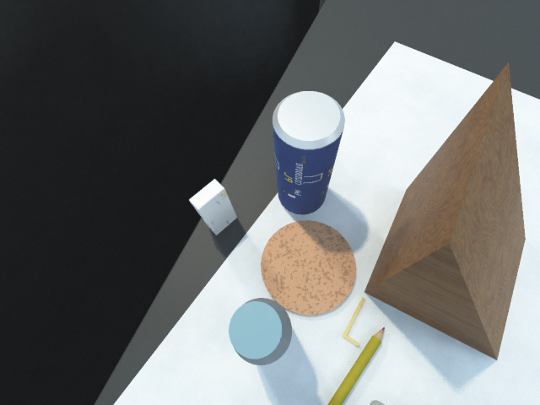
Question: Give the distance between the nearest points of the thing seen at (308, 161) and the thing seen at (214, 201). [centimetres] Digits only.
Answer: 5.0

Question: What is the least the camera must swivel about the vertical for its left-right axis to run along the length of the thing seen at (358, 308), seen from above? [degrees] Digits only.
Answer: 57

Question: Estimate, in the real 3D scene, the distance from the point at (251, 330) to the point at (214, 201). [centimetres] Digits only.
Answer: 13.1

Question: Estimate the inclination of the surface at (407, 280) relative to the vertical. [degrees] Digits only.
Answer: 0

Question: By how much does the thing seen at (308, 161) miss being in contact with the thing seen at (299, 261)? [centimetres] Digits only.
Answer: 0.7

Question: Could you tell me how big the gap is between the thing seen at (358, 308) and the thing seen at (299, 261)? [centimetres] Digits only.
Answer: 1.2

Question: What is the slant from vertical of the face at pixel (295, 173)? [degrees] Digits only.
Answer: 0

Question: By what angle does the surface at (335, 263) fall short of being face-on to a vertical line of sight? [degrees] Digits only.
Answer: 0

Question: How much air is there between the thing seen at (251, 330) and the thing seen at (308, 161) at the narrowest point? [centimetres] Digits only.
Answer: 9.9

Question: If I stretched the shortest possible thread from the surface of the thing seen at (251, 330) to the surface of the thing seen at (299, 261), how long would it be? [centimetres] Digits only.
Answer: 0.5

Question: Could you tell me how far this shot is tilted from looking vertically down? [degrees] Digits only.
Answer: 24

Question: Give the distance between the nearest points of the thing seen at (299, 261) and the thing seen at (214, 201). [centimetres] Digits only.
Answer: 4.5

